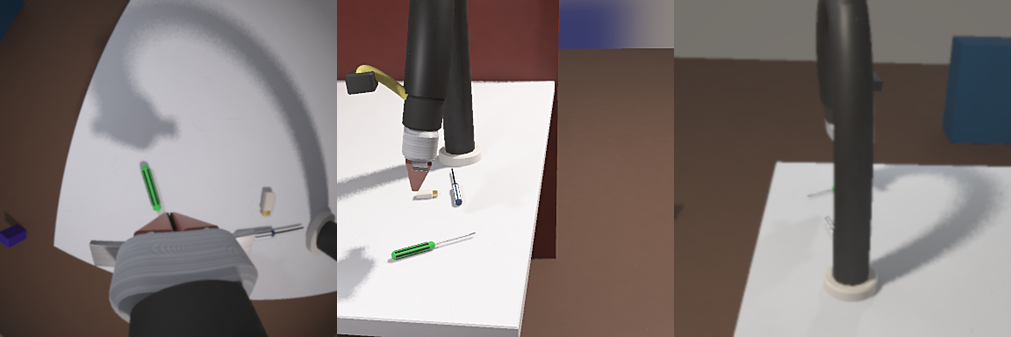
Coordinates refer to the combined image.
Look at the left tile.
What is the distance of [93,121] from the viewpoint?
0.24 m

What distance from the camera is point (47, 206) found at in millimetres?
914

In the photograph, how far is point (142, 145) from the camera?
0.796ft

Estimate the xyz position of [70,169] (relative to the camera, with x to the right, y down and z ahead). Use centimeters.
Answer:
(-15.6, 0.2, 24.4)

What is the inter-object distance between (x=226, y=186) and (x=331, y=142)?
0.858 feet

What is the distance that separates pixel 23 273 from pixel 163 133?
1.75 meters

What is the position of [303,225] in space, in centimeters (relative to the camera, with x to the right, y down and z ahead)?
(26.3, 10.7, 25.1)

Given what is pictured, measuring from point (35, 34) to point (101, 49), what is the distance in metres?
0.79

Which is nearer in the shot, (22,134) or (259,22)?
(259,22)

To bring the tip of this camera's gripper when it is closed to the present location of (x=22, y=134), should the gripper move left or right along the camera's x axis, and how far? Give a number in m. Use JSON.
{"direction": "left", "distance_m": 1.008}

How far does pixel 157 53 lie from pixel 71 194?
268mm

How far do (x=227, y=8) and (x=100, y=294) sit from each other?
1.54 metres

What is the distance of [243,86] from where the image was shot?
0.24 meters

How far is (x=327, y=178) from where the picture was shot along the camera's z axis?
0.25 m

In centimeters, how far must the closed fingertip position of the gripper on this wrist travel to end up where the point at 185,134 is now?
12.8

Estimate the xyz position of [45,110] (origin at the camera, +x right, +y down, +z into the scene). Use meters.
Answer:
(-0.785, -0.384, 0.881)

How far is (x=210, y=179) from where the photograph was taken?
0.25 meters

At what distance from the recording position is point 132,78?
23.7 cm

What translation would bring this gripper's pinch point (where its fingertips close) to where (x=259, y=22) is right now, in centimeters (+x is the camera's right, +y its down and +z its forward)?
(19.6, -33.3, 7.6)

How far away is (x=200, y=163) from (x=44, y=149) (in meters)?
1.06

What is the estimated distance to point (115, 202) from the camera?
0.25 metres

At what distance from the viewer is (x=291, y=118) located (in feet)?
0.79
